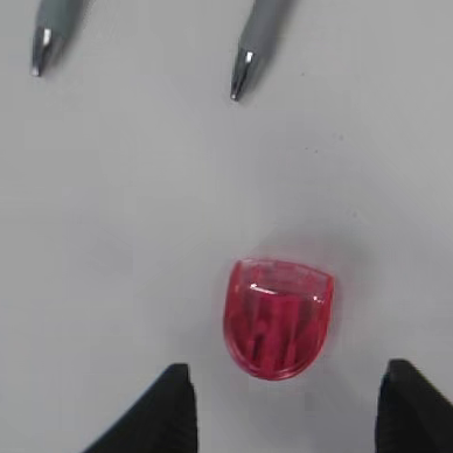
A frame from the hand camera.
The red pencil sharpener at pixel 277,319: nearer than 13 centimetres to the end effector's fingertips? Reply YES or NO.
YES
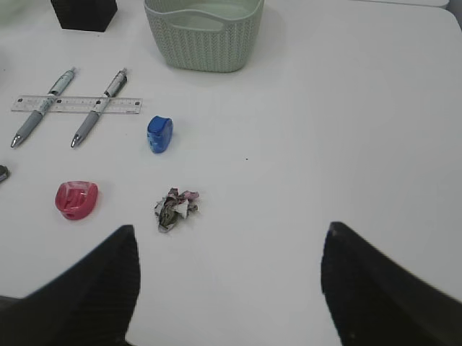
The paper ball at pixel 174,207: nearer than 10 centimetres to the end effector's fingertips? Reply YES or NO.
NO
